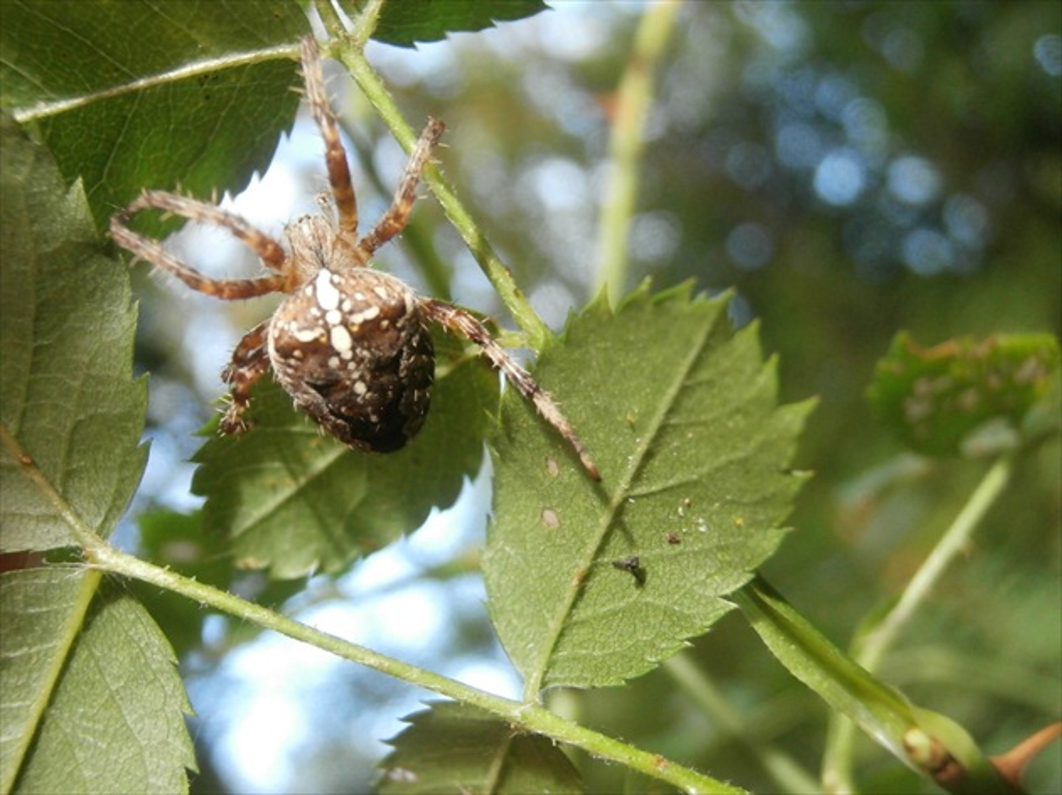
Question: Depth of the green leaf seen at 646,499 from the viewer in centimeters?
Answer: approximately 7.4 cm

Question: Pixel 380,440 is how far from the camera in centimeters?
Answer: approximately 8.6 cm

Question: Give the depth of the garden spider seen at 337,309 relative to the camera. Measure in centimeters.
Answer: approximately 9.1 cm

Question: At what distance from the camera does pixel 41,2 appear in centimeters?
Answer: approximately 7.8 cm

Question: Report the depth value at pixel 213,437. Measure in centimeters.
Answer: approximately 8.8 cm

